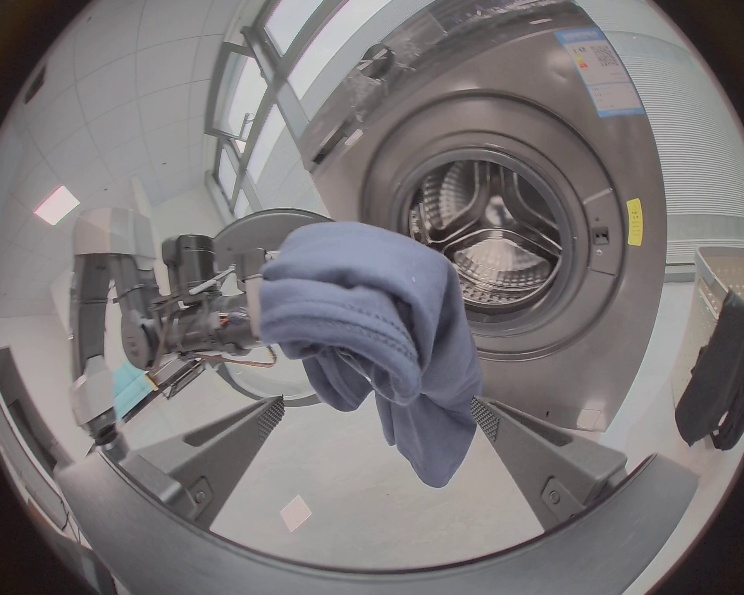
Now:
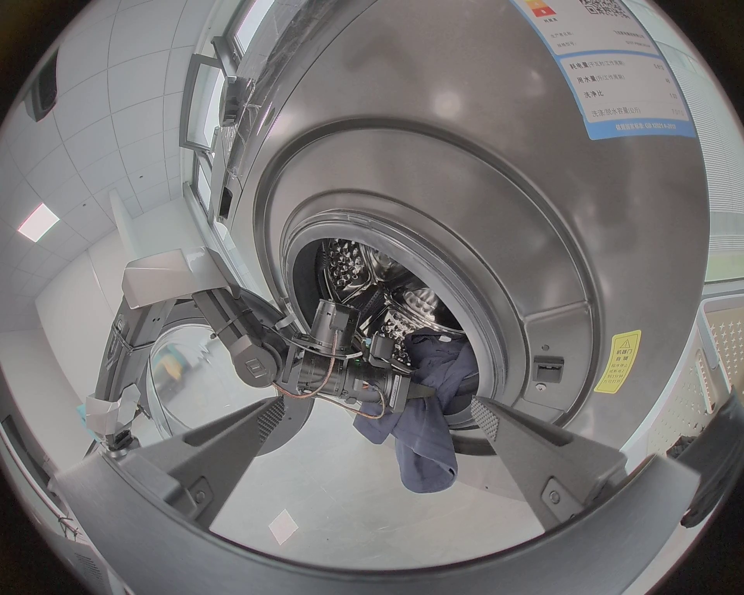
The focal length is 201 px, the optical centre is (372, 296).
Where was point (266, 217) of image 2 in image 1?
[387, 152]
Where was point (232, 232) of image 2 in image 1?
[322, 178]
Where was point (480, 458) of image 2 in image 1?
[551, 362]
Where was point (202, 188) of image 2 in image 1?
[224, 176]
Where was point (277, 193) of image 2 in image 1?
[410, 132]
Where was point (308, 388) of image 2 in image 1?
moved
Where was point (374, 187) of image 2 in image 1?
[502, 130]
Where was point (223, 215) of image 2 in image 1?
[317, 161]
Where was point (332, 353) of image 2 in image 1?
moved
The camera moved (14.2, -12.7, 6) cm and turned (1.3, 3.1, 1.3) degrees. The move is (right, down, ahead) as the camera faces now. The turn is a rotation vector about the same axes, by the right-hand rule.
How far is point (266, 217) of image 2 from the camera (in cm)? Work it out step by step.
Match in image 1: (387, 152)
Lens distortion: too large to triangulate
Estimated depth ≈ 23.4 cm
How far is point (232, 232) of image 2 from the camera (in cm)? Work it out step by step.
Match in image 1: (322, 178)
Lens distortion: too large to triangulate
Estimated depth ≈ 34.2 cm
